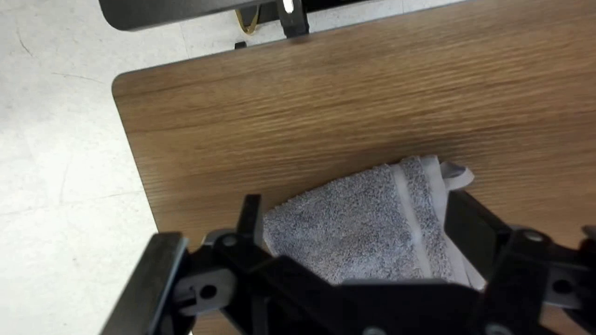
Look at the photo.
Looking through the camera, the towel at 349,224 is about 0.33 metres away.
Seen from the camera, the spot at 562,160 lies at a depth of 0.31 metres.
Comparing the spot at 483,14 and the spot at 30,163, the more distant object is the spot at 30,163.
